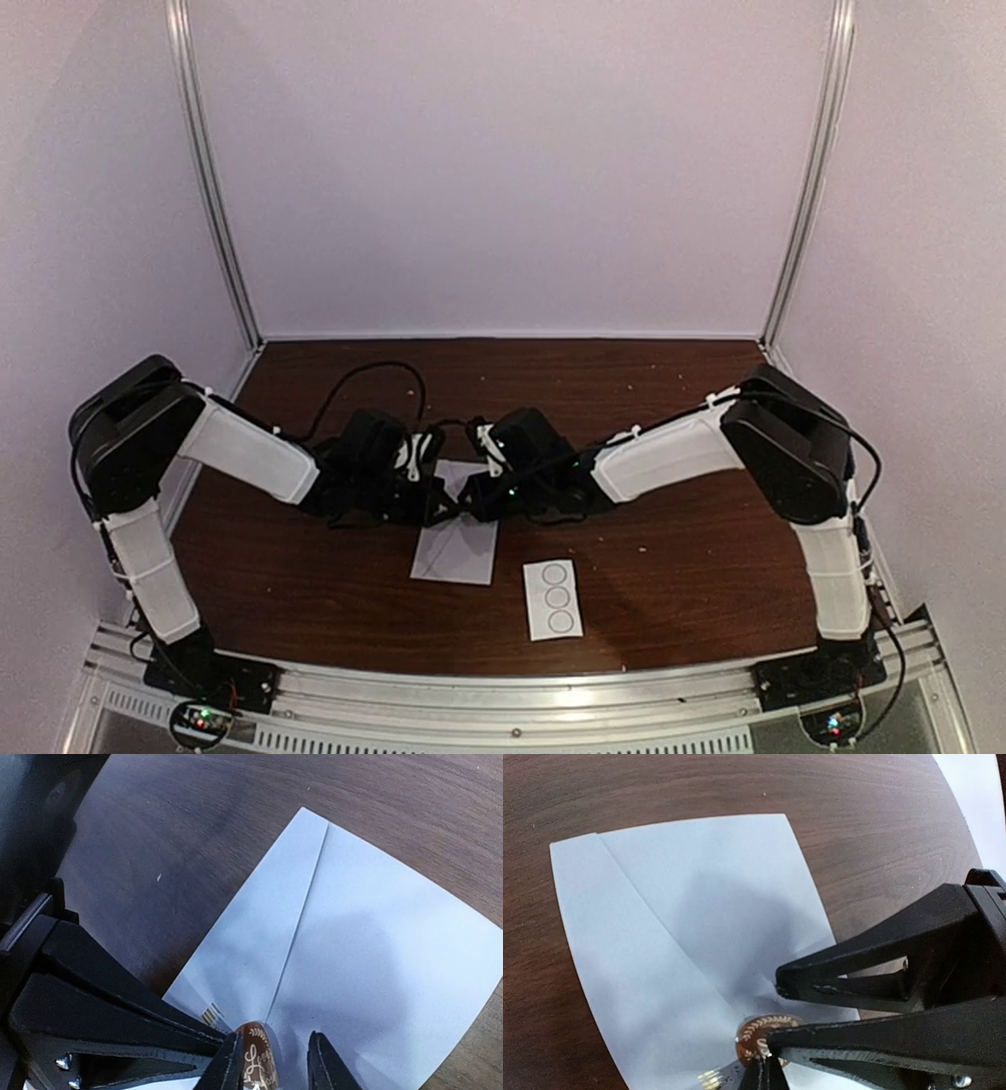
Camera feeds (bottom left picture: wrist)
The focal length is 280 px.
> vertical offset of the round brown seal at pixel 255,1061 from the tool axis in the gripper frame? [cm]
down 1 centimetre
